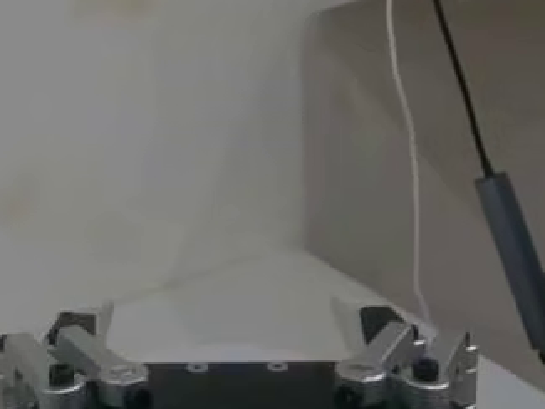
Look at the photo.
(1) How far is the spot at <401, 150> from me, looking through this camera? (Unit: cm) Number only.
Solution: 67.8
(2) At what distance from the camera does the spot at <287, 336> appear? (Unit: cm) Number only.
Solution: 45.1
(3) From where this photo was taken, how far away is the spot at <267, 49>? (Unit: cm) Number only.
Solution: 59.6
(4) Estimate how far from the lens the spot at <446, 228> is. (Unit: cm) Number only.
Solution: 71.0
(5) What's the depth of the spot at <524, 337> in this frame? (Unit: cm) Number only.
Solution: 77.6
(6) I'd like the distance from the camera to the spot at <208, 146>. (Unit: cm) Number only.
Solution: 58.8
